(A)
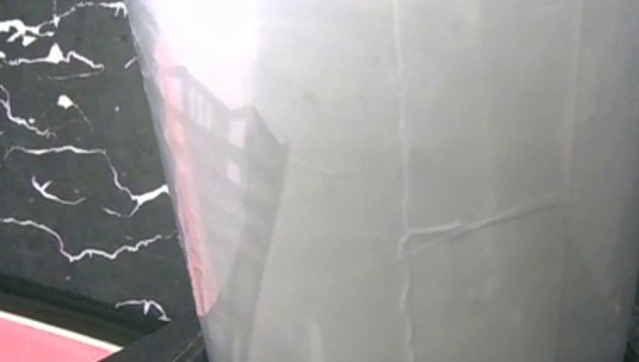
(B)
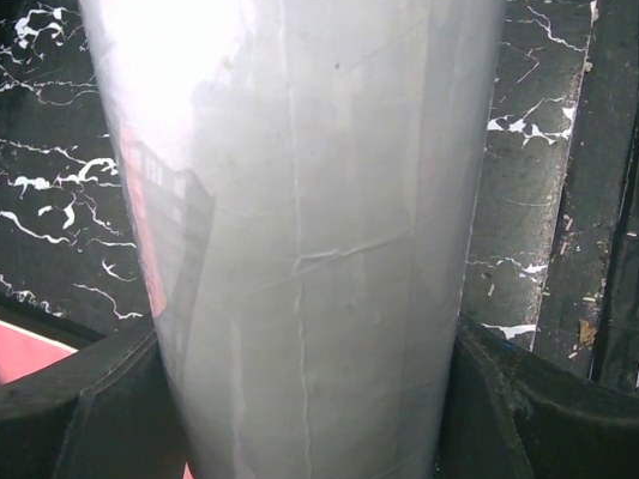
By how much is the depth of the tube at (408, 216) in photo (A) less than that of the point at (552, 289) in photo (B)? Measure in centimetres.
22.3
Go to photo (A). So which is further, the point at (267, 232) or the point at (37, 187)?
point at (37, 187)
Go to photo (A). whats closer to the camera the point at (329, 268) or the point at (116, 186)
point at (329, 268)
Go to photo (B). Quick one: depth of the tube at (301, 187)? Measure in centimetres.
6.7
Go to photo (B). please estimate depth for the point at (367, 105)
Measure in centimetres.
6.3
